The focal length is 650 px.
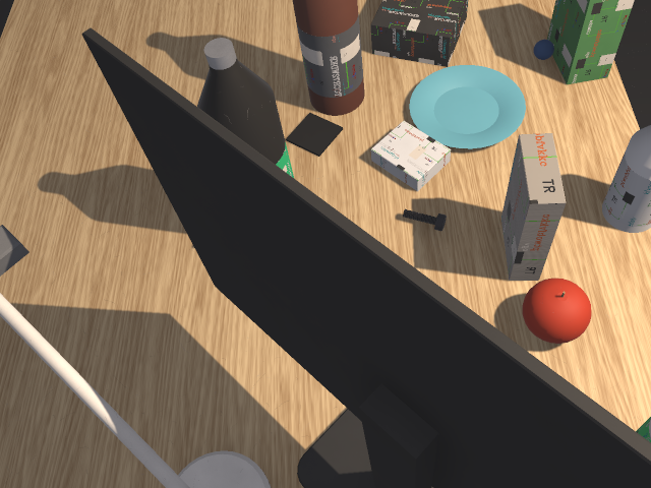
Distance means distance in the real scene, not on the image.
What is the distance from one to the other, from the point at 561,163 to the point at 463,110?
16.8 centimetres

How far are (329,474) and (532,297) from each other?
30.7 cm

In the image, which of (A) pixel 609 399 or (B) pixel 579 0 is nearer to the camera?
(A) pixel 609 399

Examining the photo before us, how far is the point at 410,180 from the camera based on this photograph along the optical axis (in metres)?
0.915

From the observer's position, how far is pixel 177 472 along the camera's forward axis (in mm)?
749

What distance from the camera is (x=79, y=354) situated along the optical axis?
2.767 feet

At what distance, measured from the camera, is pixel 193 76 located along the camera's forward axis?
1.100m

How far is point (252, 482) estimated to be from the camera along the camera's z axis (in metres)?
0.716

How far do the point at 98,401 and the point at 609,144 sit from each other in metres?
0.771

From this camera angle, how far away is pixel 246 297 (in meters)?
0.661

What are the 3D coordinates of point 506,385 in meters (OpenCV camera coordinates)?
(0.089, 0.070, 0.319)

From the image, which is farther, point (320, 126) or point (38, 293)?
point (320, 126)

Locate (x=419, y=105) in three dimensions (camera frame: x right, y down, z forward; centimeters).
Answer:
(14.4, -21.3, 99.4)

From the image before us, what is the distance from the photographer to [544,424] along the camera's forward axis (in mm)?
316

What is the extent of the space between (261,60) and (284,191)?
796 mm

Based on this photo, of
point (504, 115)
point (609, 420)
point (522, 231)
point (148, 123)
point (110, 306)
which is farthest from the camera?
point (504, 115)

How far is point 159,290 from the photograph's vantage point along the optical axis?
2.894 ft

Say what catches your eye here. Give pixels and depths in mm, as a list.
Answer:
- bolt (427, 219): 879 mm
- ball (543, 49): 1009 mm
- box (418, 29): 1012 mm
- plate (467, 106): 993 mm
